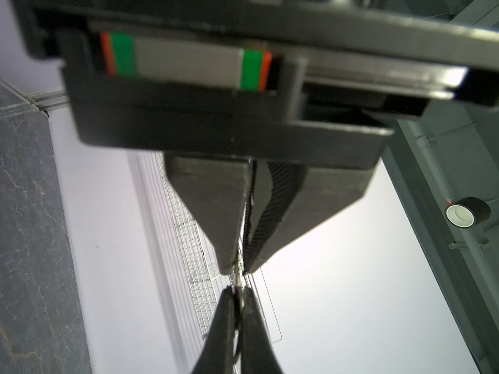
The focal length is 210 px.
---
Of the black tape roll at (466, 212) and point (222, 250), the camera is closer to point (222, 250).
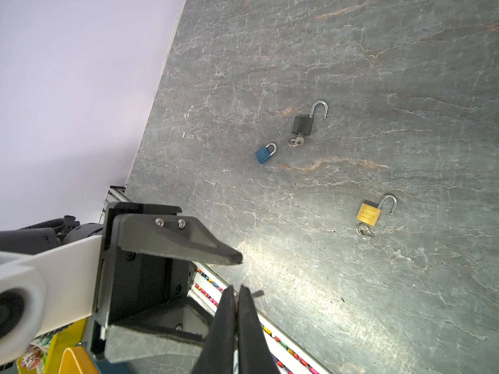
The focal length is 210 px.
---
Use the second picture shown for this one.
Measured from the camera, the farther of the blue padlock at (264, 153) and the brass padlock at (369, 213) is the blue padlock.
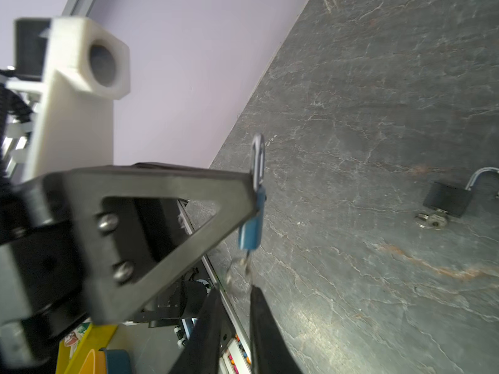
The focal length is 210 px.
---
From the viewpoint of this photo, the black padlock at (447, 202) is 24.6 cm away.
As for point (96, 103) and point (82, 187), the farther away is point (96, 103).
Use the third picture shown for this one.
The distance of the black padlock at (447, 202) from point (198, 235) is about 28.4 cm.
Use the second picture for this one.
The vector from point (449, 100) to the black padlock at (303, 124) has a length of 19.0 cm.
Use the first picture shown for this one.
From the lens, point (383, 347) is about 60.6 cm away.
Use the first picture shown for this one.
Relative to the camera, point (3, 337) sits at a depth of 28.9 cm.
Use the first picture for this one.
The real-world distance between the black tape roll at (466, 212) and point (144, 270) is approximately 199.0 cm.
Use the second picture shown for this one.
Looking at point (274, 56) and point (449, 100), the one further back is point (274, 56).
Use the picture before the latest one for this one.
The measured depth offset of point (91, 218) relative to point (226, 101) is 17.5 cm.
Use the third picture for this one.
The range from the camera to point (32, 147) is 9.3 cm.
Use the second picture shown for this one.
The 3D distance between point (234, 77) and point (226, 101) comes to 5.4 cm.
